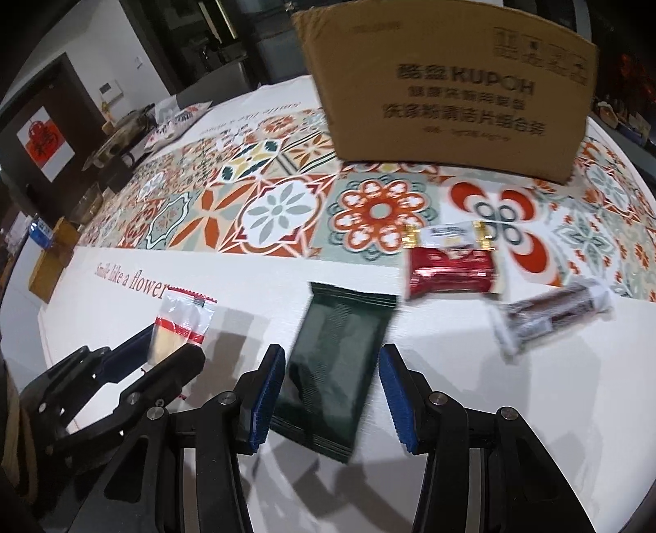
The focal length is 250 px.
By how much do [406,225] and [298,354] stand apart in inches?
4.47

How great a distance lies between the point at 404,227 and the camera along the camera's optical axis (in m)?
0.172

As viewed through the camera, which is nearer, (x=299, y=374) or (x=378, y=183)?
(x=299, y=374)

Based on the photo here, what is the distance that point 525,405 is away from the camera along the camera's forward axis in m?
0.095

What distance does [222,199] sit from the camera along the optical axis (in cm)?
25.6

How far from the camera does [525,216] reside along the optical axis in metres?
0.150

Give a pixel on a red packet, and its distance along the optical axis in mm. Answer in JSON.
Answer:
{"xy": [451, 271], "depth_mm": 128}

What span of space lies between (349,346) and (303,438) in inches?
2.28

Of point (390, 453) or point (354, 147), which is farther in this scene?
point (354, 147)

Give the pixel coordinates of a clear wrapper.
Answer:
(554, 312)

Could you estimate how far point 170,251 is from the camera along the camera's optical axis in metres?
0.237

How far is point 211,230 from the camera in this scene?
0.231 m

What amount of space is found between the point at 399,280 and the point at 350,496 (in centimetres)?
13.1

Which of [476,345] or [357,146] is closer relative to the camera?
[476,345]

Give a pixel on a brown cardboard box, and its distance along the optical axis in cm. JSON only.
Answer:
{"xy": [451, 94], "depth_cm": 13.1}

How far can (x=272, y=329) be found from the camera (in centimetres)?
15.9

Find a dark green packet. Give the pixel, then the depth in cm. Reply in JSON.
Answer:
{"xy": [338, 336], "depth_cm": 14.0}

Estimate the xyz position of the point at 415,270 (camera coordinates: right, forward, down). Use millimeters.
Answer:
(47, 138, -7)

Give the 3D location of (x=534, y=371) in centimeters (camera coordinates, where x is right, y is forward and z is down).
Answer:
(11.4, 10.2, 5.0)

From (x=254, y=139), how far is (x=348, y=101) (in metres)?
0.221

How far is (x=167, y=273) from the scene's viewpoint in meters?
0.220
